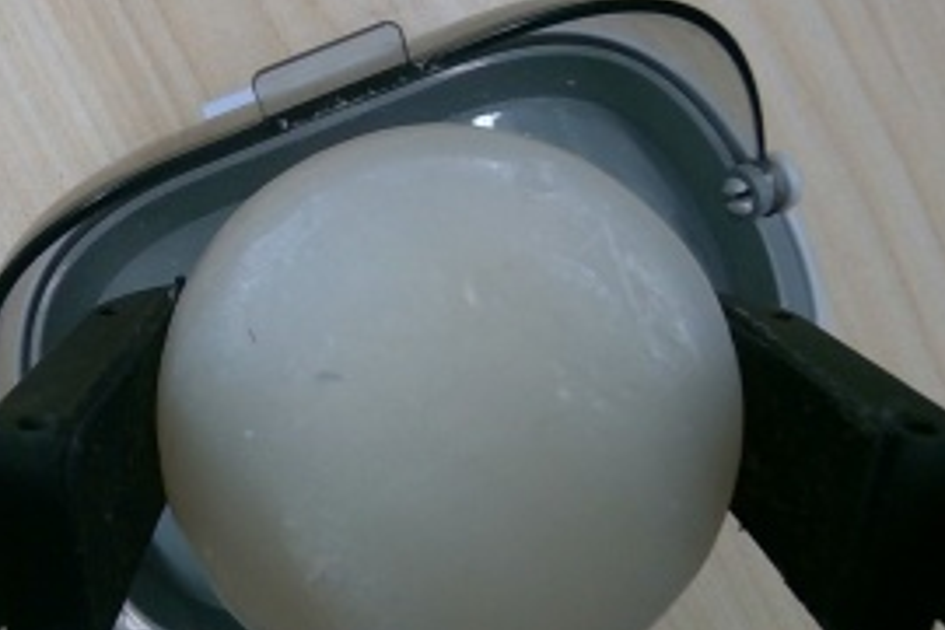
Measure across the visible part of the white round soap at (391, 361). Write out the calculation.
True size ≈ 6.1 cm
Endpoints: (240, 210), (651, 621)
Apparent size = √((651 - 240)² + (621 - 210)²) = 581 px
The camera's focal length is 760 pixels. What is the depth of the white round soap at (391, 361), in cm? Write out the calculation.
Distance = focal length · true size / apparent size = 760 · 6.1 / 581 = 8.0 cm
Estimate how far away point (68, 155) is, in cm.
15.8
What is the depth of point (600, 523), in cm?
7.7
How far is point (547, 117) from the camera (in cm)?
12.8
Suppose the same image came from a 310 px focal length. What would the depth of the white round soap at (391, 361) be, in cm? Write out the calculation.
Distance = focal length · true size / apparent size = 310 · 6.1 / 581 = 3.3 cm
